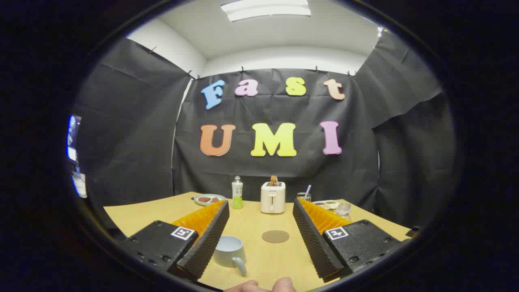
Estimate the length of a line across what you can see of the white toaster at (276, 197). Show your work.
True span: about 12.3 cm
Edges: (260, 197), (285, 197)
Span in pixels = 285 - 260 = 25 px
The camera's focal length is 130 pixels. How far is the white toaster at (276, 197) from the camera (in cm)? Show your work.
Distance = focal length * true span / span in pixels = 130 * 12.3 / 25 = 64.0 cm
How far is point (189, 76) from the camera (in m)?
1.172
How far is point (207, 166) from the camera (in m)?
0.976
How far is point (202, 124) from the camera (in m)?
1.075
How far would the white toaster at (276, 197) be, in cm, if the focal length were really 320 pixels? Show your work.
Distance = focal length * true span / span in pixels = 320 * 12.3 / 25 = 157.4 cm
